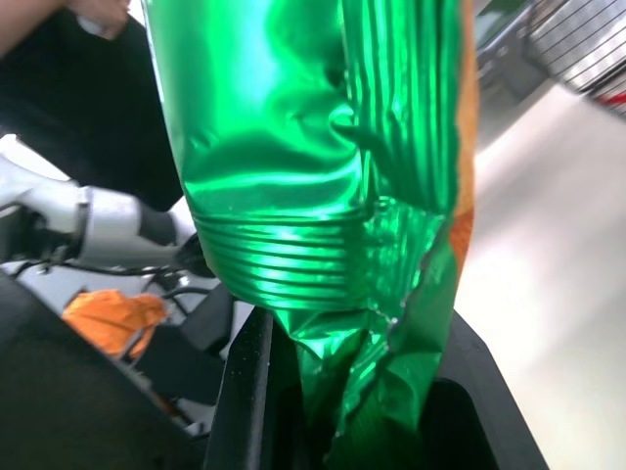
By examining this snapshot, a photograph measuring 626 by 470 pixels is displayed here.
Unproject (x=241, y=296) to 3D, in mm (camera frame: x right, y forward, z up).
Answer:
(-12, 65, -10)

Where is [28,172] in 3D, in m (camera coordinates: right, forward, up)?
(-0.223, 0.302, 0.049)

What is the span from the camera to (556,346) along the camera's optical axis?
0.226m

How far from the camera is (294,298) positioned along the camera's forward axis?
6.1 centimetres

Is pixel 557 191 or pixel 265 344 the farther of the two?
pixel 557 191

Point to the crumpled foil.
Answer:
(372, 371)

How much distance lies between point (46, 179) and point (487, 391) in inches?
13.95

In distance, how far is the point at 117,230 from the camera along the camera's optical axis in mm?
328

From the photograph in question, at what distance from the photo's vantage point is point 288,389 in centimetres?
6.1

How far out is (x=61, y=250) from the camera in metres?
0.302

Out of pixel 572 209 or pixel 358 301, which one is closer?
pixel 358 301

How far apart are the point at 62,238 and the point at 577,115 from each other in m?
0.440

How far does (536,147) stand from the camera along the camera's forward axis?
33.9 cm

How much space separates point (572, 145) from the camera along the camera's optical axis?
1.018 ft

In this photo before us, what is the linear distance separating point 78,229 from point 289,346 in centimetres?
30.6

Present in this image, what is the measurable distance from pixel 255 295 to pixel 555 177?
0.322 metres

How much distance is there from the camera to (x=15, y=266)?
291 millimetres

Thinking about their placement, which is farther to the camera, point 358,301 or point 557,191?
point 557,191
